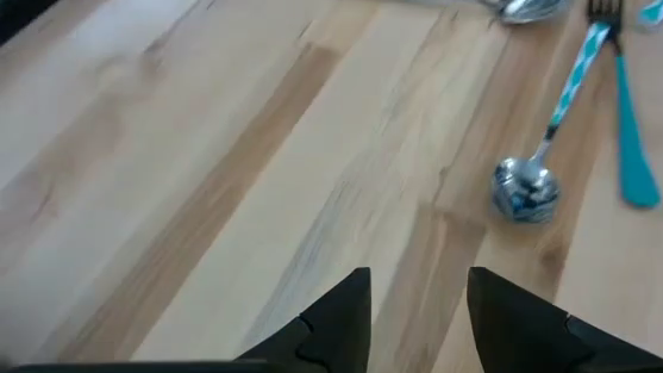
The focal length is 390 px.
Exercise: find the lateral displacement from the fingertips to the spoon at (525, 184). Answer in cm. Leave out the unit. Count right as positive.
+6.3
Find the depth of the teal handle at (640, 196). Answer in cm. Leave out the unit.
21.6
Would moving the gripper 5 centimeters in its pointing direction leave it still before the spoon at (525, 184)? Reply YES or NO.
YES.
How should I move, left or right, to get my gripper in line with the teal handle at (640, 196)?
right
